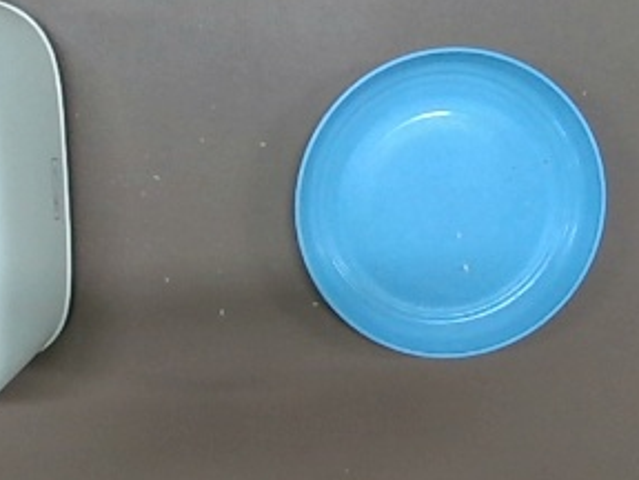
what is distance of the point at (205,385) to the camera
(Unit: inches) 23.0 inches.
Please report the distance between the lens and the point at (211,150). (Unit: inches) 22.1 inches.
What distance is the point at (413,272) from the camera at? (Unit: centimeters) 57.4 centimeters.
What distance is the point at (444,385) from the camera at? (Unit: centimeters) 59.5 centimeters.
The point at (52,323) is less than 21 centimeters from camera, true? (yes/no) No.
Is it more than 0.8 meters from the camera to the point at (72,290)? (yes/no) No.
